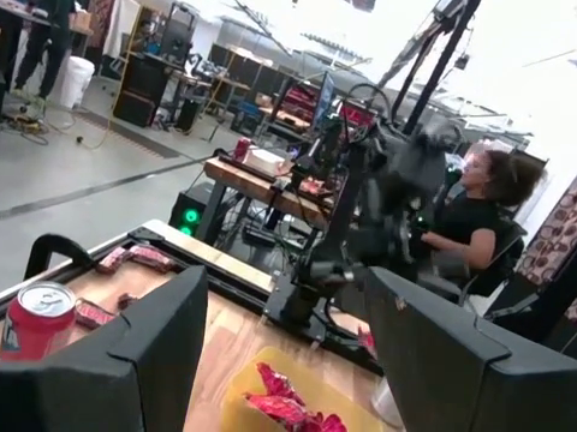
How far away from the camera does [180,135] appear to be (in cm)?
594.5

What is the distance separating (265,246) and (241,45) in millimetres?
3498

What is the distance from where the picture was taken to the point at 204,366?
56.9 centimetres

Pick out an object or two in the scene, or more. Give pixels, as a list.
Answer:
- person (481, 204)

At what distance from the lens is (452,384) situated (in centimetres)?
7.0

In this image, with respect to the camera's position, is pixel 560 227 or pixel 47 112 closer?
pixel 560 227

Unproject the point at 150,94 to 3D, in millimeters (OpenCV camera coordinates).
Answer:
(-1966, -1737, 5401)

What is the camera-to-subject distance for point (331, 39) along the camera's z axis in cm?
505.9

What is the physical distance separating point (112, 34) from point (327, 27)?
9.802ft

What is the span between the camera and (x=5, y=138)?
325.5cm

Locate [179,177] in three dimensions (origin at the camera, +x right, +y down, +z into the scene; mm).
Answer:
(-1241, -442, 4340)

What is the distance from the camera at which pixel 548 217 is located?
12.321 feet

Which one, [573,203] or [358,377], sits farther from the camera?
[573,203]

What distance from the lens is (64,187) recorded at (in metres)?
2.893

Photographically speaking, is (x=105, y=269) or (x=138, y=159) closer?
(x=105, y=269)

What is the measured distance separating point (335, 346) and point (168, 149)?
4874 millimetres

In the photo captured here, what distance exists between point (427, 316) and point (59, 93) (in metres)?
5.515

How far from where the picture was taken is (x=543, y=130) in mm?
4591
